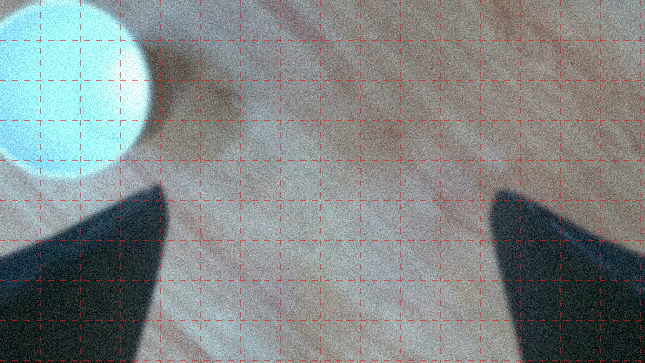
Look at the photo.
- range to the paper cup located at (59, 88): 0.344 metres
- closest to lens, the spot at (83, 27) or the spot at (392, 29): the spot at (83, 27)
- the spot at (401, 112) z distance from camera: 0.365 metres
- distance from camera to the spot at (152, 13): 0.361 metres
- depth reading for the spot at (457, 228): 0.373 metres
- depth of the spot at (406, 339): 0.383 metres
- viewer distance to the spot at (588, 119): 0.362 metres
